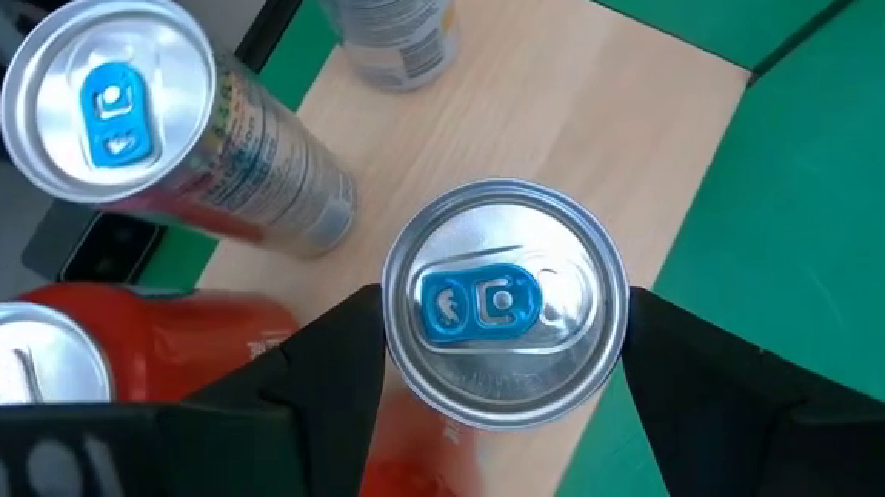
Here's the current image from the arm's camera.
| the silvery can at (382, 5) forward offset from the jaw tips along the tool axis | 0.10m |
| Gripper-view vertical move to the silvery can at (382, 5) | up |
| gripper lateral delta to the red can at (51, 350) | left: 0.10m |
| the silvery can at (382, 5) left/right of gripper | left |
